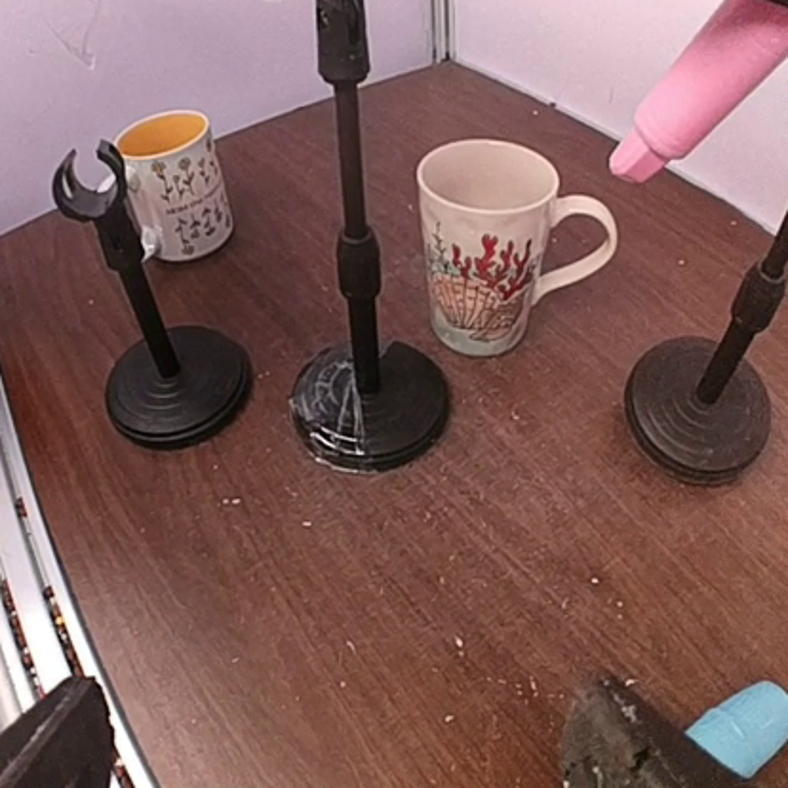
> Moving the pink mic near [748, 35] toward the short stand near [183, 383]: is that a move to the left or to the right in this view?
Left.
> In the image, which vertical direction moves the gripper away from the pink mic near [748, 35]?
Down.
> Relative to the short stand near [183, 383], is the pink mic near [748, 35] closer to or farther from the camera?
Closer.
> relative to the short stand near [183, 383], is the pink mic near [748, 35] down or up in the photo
Up.
